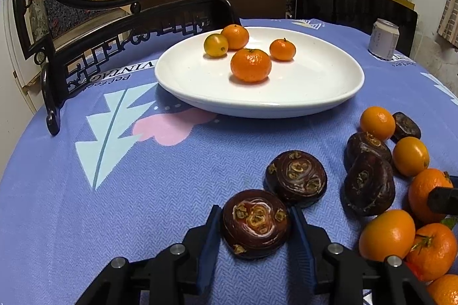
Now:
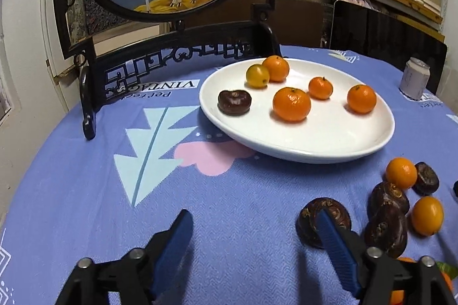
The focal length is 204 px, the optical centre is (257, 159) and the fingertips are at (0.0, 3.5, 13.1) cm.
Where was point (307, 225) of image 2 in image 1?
[275, 182]
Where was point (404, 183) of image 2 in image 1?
[382, 133]
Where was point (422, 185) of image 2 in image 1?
[402, 135]
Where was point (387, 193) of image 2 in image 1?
[364, 142]
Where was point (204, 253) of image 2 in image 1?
[166, 227]
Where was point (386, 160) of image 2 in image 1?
[359, 112]
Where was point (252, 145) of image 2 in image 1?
[210, 106]
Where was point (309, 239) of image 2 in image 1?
[278, 196]
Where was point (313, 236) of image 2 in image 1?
[282, 193]
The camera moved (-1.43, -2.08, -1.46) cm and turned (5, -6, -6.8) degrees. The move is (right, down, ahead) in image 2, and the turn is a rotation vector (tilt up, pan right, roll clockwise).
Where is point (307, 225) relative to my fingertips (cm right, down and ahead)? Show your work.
In image 1: (275, 182)
Lens distortion: too large to triangulate
Estimated depth ≈ 14.2 cm
Right of the camera ≈ 3.7 cm
Down from the camera ≈ 4.9 cm
From the fingertips = (right, down, depth) - fingertips = (3.7, 4.9, 14.2) - (0.0, 3.5, 13.1) = (3.7, 1.4, 1.1) cm
Is that point where the fingertips would close? maybe
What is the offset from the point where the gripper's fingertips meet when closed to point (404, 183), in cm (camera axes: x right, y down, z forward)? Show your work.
In image 1: (382, 133)
Lens distortion: too large to triangulate
Estimated depth ≈ 16.4 cm
Right of the camera ≈ 14.8 cm
Down from the camera ≈ 2.5 cm
From the fingertips = (right, down, depth) - fingertips = (14.8, 2.5, 16.4) - (0.0, 3.5, 13.1) = (14.8, -1.0, 3.3) cm
Is that point where the fingertips would close? no
